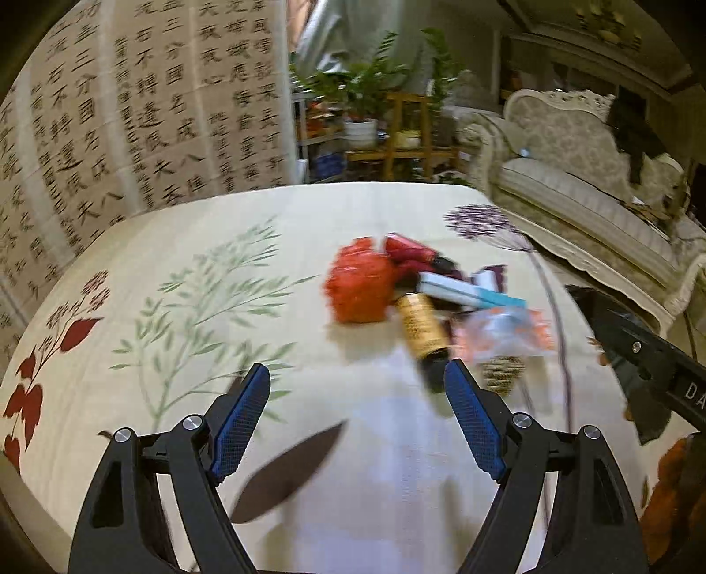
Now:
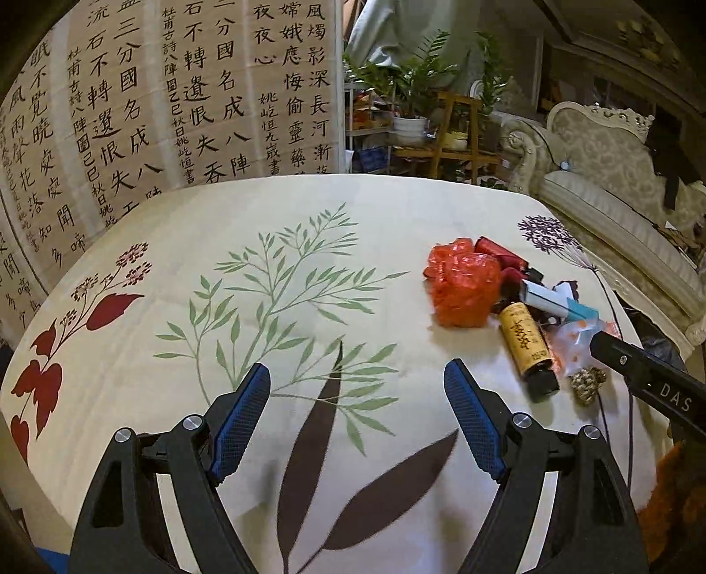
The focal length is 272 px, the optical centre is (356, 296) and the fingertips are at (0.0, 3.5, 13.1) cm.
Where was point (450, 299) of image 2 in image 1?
[338, 297]
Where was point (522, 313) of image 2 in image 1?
[417, 304]
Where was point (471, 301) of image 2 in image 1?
[359, 297]
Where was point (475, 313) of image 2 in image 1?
[368, 308]
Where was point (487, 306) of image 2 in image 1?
[380, 300]
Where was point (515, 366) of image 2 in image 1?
[415, 357]
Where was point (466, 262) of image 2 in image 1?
[354, 260]
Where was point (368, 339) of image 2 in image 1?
[270, 340]
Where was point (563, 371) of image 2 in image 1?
[472, 360]
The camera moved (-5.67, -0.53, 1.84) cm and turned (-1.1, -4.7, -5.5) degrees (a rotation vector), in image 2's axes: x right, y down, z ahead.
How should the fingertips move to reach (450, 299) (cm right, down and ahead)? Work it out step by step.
In image 1: (338, 297)
Lens distortion: small
Corrected for the turn = (338, 297) rotated by (1.1, 4.7, 5.5) degrees = (361, 291)
Shift in x = 361 − 450 = -89 px
Pixels from centre = 361 − 356 = 5 px
Depth = (focal length × move right − pixels from centre × move ahead) ÷ shift = (272 × (-5.67) − 5 × 1.84) ÷ (-89) = (-1542.24 − 9.2) ÷ (-89) = -1551.44 ÷ (-89) = 17.4 cm
Right of the camera ≈ 6.3 cm
Down from the camera ≈ 0.2 cm
Offset = (right, down, depth) − fingertips = (6.3, 0.2, 17.4) − (0.0, 3.5, 13.1) = (6.3, -3.3, 4.3) cm
Would the fingertips close on that exact spot? no
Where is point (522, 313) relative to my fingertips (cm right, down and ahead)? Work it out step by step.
In image 1: (417, 304)
Lens distortion: too large to triangulate
Depth by eye ≈ 16.1 cm
Right of the camera ≈ 11.4 cm
Down from the camera ≈ 1.2 cm
Offset = (right, down, depth) − fingertips = (11.4, 1.2, 16.1) − (0.0, 3.5, 13.1) = (11.4, -2.3, 3.0) cm
Would the fingertips close on that exact spot? no
